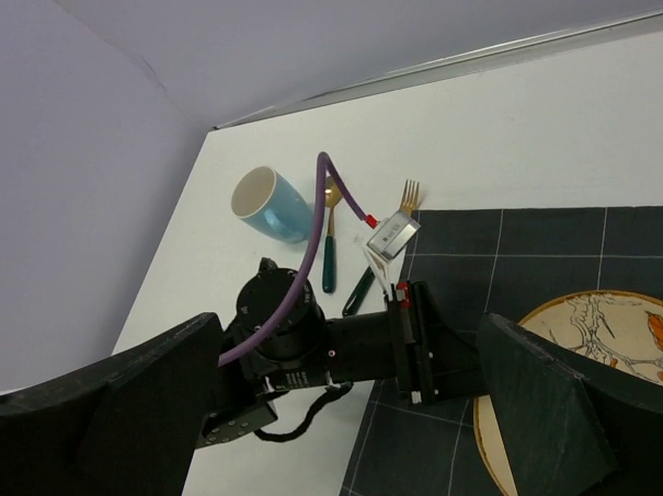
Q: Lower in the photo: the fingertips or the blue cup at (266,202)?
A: the fingertips
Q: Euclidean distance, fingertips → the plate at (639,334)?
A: 29.9 centimeters
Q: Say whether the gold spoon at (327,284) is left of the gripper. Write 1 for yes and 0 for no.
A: 1
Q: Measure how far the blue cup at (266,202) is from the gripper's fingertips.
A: 42.0 centimeters
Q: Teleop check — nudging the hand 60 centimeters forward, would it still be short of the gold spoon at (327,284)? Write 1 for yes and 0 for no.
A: 0
